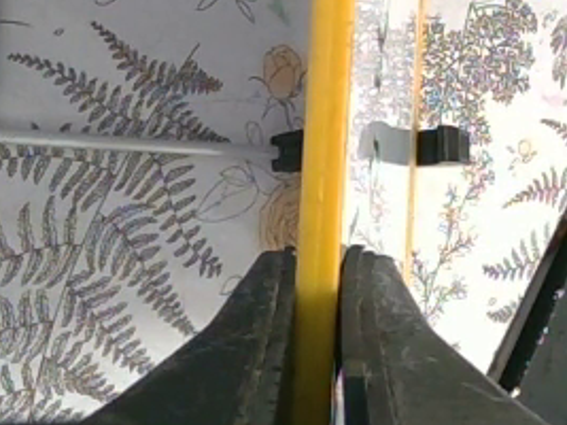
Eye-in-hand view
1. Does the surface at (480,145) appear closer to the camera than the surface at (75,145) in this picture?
No.
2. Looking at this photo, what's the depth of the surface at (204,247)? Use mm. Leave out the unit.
317
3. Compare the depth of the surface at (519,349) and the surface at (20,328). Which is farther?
surface at (519,349)
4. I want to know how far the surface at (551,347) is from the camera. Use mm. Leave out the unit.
411
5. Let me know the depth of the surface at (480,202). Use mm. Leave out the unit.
382
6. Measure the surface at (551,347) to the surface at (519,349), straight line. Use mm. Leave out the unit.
20
